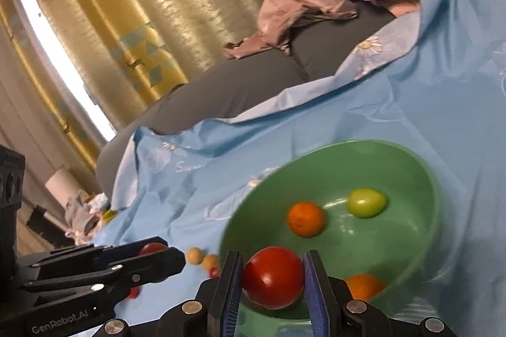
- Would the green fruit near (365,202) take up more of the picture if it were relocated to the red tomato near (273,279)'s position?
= yes
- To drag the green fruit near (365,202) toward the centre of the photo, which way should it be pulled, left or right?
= left
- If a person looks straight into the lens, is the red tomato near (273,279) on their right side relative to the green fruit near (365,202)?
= yes
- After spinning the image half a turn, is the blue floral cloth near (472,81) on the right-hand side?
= no
